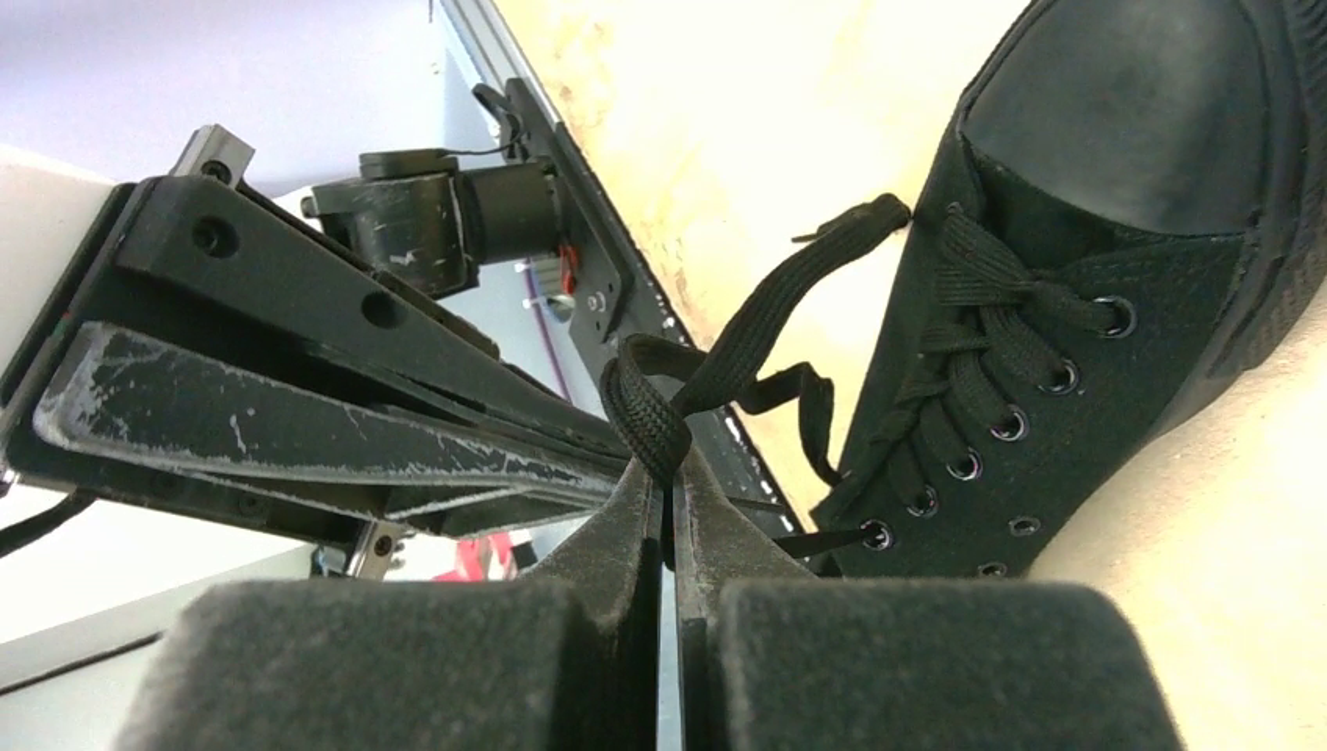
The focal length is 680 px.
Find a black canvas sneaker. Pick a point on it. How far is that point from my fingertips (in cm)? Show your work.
Where the fingertips would meet: at (668, 456), depth ≈ 15.0 cm
Black canvas sneaker: at (1108, 280), depth ≈ 13.7 cm
Forward = object depth - fingertip depth = 13.7 - 15.0 = -1.3 cm
Right of the fingertips ≈ 8.9 cm
Down from the fingertips ≈ -3.7 cm
Straight-line distance = sqrt(forward^2 + right^2 + down^2) = sqrt((-1.3)^2 + 8.9^2 + (-3.7)^2) = 9.7 cm
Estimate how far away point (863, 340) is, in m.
0.263
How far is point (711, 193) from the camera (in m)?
0.325
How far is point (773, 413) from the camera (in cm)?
33.1
